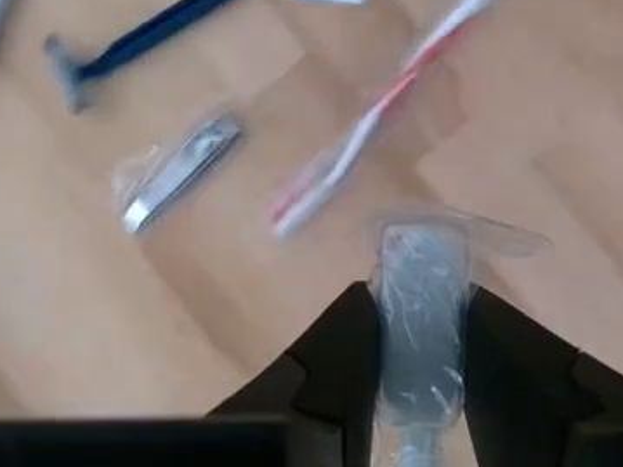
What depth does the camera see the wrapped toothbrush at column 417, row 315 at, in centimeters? 9.5
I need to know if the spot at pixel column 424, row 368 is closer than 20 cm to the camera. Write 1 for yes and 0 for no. 1
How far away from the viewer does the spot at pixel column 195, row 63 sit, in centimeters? 29.6
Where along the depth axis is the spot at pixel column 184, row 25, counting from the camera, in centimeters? 29.4
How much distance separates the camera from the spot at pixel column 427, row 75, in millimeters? 274
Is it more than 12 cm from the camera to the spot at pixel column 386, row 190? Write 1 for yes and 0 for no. 1
